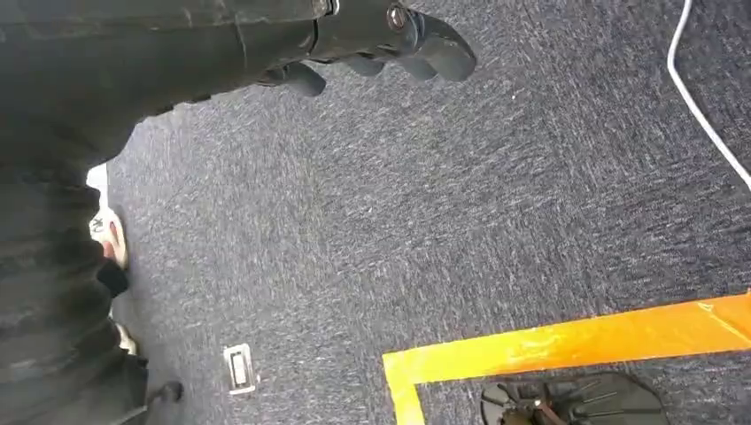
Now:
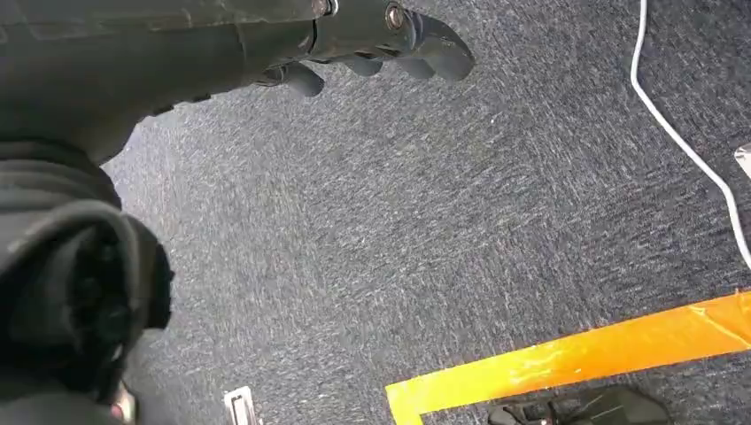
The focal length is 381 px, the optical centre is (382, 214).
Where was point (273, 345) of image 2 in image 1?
[273, 307]
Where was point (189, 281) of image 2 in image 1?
[193, 237]
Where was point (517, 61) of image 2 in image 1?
[546, 35]
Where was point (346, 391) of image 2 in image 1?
[344, 356]
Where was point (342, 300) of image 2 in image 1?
[344, 268]
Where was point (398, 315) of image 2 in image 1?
[400, 287]
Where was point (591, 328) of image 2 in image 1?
[594, 315]
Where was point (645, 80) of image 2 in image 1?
[682, 64]
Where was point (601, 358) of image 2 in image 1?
[601, 345]
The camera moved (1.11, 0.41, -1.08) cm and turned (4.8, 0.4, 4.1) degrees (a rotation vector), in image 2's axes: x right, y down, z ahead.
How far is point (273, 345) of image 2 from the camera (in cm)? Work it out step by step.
In image 1: (273, 307)
Lens distortion: small
Corrected for the turn = (273, 307) rotated by (-4.8, -0.4, -4.1) degrees = (276, 350)
Disparity in y = 350 - 345 = 5 px, too small to triangulate
Depth ≈ 91.0 cm
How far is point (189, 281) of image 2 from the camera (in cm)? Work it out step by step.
In image 1: (193, 237)
Lens distortion: small
Corrected for the turn = (193, 237) rotated by (-4.8, -0.4, -4.1) degrees = (191, 283)
Disparity in x = 191 - 189 = 2 px, too small to triangulate
Depth ≈ 115.7 cm
